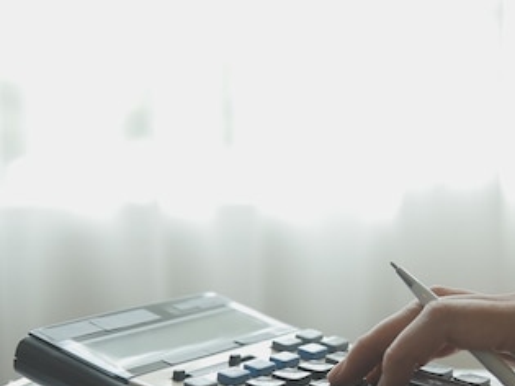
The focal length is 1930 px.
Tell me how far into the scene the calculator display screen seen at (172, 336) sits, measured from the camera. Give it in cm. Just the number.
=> 82.6
